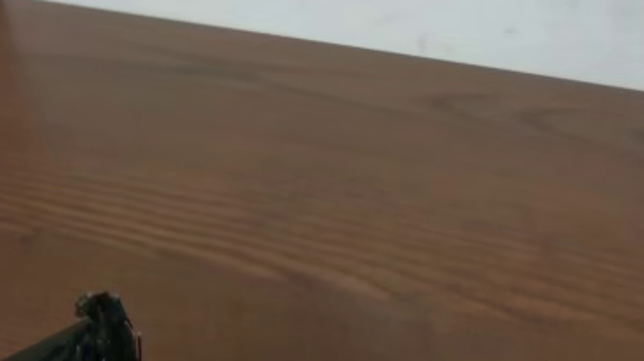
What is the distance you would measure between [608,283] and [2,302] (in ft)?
1.115

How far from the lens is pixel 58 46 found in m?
0.589

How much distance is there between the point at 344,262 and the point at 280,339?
0.066 metres

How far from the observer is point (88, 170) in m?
0.419

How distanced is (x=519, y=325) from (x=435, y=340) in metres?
0.050

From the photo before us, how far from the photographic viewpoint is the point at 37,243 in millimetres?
357

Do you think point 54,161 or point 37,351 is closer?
point 37,351

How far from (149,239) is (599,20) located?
458mm

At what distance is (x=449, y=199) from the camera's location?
398mm

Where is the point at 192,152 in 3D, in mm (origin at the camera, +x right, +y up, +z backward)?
(-94, 21, -441)

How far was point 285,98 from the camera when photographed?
20.23 inches

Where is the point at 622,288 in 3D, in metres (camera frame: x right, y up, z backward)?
(0.184, -0.067, -0.329)

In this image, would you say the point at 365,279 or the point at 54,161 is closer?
the point at 365,279

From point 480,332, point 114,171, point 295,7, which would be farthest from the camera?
point 295,7

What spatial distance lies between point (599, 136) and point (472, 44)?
0.171 m

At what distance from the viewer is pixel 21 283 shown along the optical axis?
0.331 meters

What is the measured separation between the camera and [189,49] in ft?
1.950

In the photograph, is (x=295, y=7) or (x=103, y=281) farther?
(x=295, y=7)

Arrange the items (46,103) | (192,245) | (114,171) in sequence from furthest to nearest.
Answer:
(46,103)
(114,171)
(192,245)

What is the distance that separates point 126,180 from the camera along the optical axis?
0.411 meters

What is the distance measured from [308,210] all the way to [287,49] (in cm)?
26.7

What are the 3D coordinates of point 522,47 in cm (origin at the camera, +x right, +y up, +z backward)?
(20.9, 13.9, -56.5)

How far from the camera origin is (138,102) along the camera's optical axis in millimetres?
502
